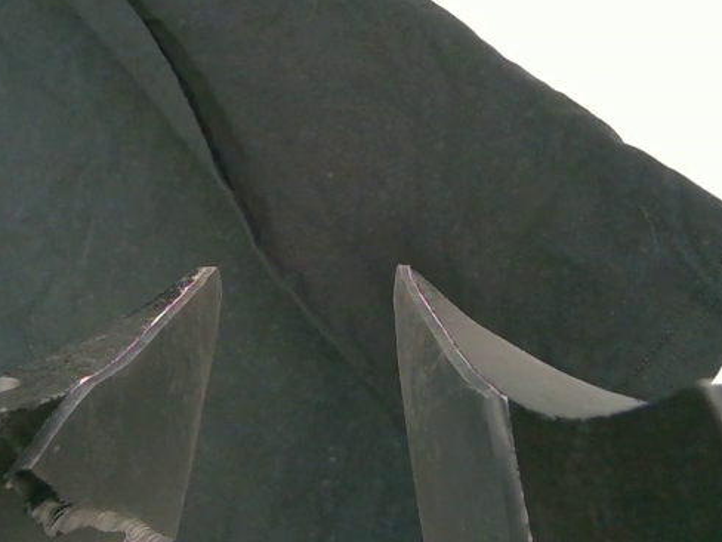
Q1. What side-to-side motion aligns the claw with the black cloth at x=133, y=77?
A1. Left: 9.7 centimetres.

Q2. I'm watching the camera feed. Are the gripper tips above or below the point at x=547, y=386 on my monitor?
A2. Above.

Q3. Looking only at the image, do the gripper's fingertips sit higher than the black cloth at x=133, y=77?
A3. No.

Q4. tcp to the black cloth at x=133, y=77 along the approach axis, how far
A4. Approx. 16.6 centimetres.

